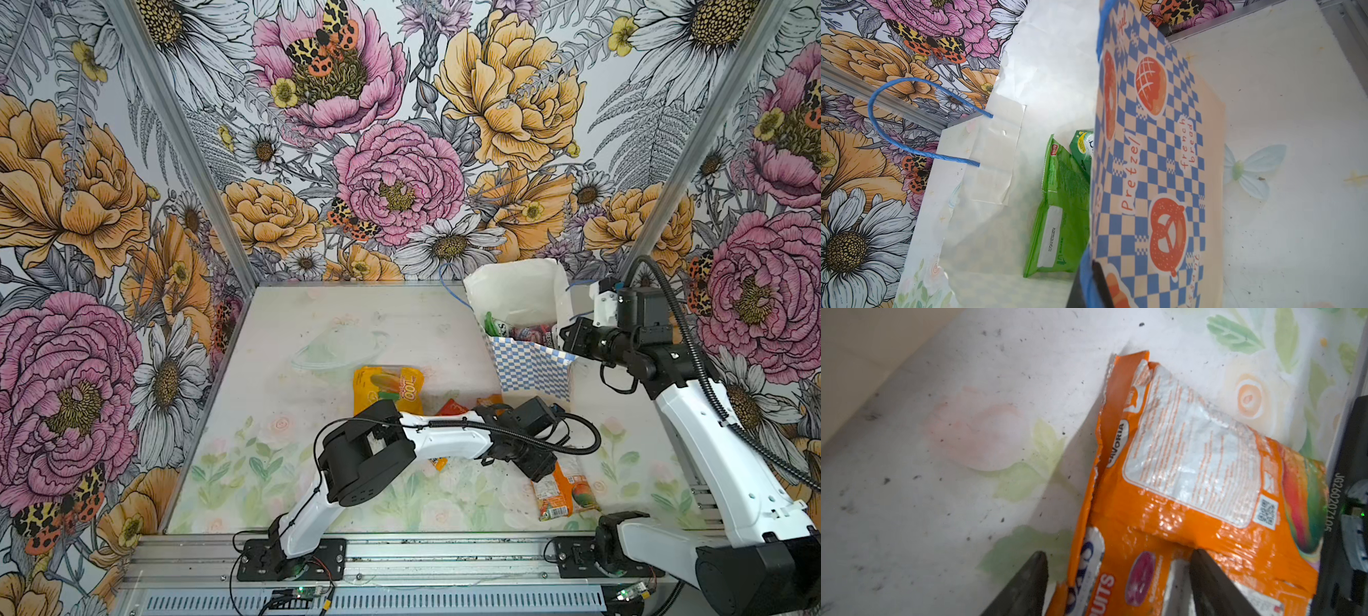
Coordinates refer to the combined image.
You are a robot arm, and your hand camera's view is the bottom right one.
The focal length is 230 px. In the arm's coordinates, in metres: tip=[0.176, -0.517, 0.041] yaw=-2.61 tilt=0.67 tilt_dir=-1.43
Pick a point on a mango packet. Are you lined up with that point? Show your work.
Mango packet: at (1190, 468)
Spot straight below the gripper: (1118, 566)
Gap right in the picture ≈ 0.028 m
Gap up in the picture ≈ 0.037 m
Picture right, in the arm's axes = (cos(yaw), sin(yaw)) = (cos(-2.61), sin(-2.61)) = (-0.862, -0.507)
Picture up, in the arm's axes = (-sin(yaw), cos(yaw)) = (0.507, -0.862)
Move = gap right · picture right + gap up · picture up = 0.028 · (-0.862, -0.507) + 0.037 · (0.507, -0.862) = (-0.005, -0.046) m
New position = tip + move = (0.176, -0.517) + (-0.005, -0.046) = (0.171, -0.563) m
Length of the move = √((-0.005)² + (-0.046)²) = 0.046 m
Lined up (within 0.02 m)? 0.046 ≥ 0.02, so no
